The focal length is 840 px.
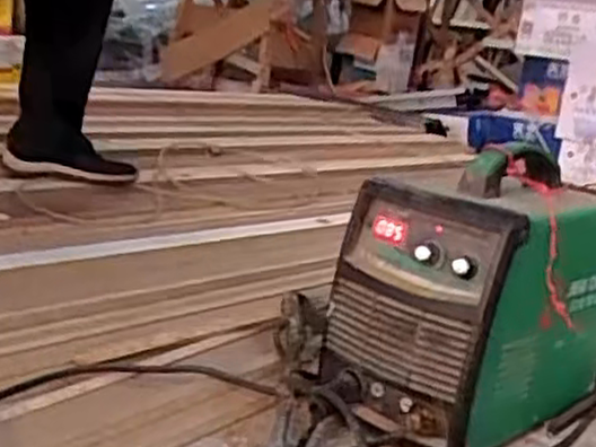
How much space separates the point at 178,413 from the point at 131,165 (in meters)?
0.953

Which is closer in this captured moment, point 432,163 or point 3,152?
point 3,152

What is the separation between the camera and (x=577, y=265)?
1052 millimetres

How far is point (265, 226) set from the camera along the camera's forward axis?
1.689 m

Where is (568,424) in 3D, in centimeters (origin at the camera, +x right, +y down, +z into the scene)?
(35.2, 26.3, 109.7)

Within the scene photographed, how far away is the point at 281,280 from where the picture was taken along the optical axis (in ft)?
4.760

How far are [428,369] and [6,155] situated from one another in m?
1.020

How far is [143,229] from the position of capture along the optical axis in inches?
59.25

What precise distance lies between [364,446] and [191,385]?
23.2cm

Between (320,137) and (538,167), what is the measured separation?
1.500 m

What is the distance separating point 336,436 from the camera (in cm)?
102.2

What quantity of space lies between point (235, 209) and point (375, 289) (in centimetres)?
78.2

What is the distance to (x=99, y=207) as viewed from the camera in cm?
157.5

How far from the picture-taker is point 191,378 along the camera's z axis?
102.8 centimetres

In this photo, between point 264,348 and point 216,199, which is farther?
point 216,199

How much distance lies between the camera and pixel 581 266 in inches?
41.80

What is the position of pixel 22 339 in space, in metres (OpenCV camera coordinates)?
(-0.344, 0.144, 1.041)

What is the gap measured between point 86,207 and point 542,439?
913mm

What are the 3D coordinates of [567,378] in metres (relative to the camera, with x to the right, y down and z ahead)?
(0.360, 0.208, 1.129)

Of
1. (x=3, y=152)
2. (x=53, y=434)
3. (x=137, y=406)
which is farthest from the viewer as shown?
(x=3, y=152)

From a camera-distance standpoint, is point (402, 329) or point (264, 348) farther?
point (264, 348)

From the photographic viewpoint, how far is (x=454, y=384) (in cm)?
91.4

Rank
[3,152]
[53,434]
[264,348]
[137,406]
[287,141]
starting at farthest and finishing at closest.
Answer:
[287,141]
[3,152]
[264,348]
[137,406]
[53,434]
